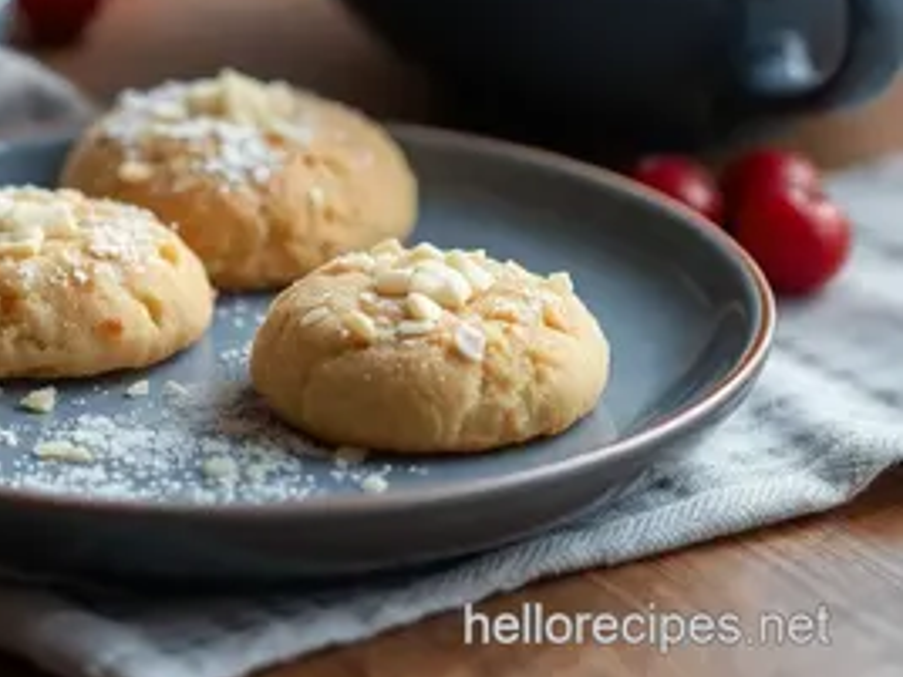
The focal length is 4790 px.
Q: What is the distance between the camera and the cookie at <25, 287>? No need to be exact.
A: 86 cm
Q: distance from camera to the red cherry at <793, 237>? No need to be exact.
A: 95 cm
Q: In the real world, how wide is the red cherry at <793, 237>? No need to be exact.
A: 2 cm
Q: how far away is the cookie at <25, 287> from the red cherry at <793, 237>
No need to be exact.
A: 17 cm
